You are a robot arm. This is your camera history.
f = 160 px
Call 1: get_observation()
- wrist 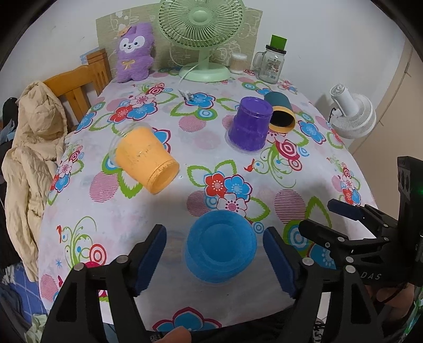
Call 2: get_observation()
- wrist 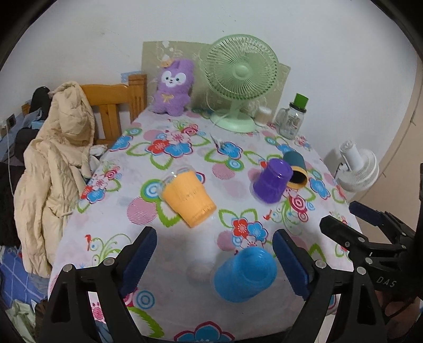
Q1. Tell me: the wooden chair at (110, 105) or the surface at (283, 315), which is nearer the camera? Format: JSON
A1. {"result": "surface at (283, 315)"}

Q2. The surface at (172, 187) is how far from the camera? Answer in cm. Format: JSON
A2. {"result_cm": 23.8}

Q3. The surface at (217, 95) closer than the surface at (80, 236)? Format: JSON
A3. {"result": false}

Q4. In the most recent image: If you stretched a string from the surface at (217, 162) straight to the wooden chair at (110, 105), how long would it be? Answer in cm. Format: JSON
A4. {"result_cm": 56.3}

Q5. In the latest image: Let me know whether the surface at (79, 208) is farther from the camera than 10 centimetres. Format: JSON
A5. {"result": true}

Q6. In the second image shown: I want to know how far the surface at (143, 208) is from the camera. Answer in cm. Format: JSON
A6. {"result_cm": 27.0}

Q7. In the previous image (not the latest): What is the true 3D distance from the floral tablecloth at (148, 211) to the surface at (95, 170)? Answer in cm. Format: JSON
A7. {"result_cm": 13.4}

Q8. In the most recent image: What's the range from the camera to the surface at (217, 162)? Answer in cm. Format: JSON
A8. {"result_cm": 39.4}

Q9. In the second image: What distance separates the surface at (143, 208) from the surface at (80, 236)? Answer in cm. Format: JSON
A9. {"result_cm": 13.5}

